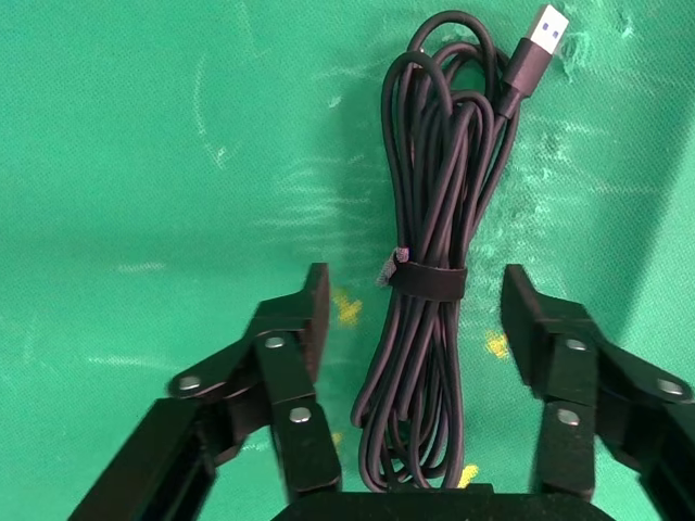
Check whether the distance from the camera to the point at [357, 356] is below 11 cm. No
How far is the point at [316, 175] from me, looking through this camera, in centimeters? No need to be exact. It's roughly 18 cm from the lens.
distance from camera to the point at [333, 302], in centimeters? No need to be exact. 18 cm.
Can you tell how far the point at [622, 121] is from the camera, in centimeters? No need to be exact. 16 cm or so.
